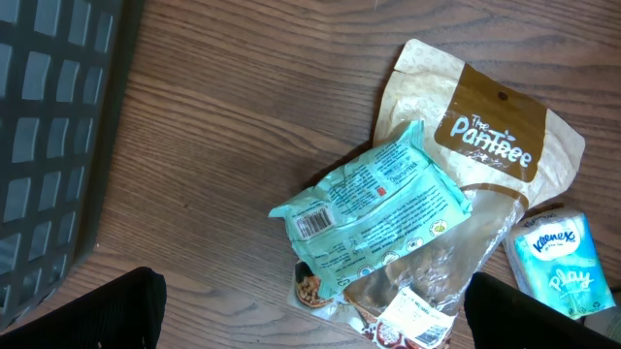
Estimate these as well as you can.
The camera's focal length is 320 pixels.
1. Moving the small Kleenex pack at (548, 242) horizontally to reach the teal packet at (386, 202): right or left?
left
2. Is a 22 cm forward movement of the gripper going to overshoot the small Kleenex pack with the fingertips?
Yes
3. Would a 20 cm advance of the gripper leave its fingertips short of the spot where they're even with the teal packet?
No
